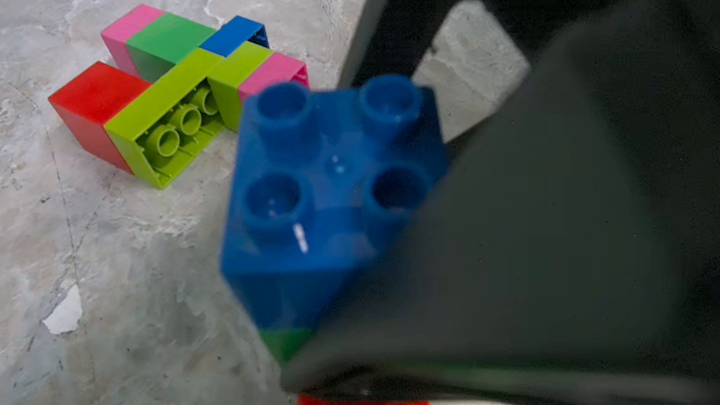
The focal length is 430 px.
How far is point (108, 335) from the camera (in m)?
0.17
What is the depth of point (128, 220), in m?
0.21
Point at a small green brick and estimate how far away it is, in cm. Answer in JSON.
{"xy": [251, 53], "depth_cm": 22.2}
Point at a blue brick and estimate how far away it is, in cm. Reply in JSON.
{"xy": [340, 157], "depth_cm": 6.2}
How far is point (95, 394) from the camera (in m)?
0.16
